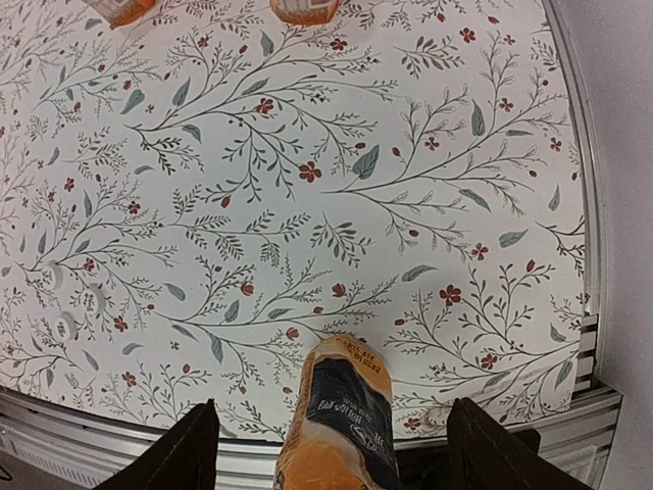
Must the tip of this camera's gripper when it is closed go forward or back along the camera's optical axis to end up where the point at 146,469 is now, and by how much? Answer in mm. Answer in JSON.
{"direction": "back", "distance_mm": 37}

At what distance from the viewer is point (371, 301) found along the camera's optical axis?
294mm

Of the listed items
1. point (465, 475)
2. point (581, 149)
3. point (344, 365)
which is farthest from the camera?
point (581, 149)

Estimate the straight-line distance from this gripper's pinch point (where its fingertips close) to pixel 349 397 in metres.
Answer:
0.10

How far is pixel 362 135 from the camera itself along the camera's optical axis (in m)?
0.29

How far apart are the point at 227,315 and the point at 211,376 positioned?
0.07 m

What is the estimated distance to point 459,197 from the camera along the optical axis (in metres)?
0.28

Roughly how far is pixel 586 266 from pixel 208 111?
1.316 feet

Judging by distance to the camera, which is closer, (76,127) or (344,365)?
(344,365)

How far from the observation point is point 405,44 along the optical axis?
28.4 centimetres

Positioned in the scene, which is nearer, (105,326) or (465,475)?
(465,475)

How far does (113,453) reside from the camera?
323 millimetres

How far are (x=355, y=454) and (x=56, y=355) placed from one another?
1.324 feet

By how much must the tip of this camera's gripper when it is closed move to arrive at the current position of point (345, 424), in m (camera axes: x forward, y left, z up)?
(0.055, -0.007, -0.033)

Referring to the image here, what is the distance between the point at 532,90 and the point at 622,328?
271 mm

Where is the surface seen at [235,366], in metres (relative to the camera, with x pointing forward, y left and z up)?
(0.305, 0.087, -0.116)

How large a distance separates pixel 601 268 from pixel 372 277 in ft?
0.83

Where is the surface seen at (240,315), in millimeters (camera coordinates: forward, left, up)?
(303, 79, -66)

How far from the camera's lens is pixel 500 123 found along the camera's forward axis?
28.0 cm

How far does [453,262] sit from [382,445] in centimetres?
17.4

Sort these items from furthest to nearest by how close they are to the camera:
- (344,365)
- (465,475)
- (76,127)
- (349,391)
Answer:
(76,127), (344,365), (349,391), (465,475)

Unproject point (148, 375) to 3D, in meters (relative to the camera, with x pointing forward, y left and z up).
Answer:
(0.314, 0.188, -0.138)

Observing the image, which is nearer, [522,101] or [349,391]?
[349,391]

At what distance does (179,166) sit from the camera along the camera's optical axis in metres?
0.30

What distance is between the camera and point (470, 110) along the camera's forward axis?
28.2 centimetres

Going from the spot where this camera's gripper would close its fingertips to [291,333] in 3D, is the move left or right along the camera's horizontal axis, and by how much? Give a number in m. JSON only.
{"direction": "left", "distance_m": 0.034}

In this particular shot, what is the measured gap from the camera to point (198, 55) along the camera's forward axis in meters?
0.30
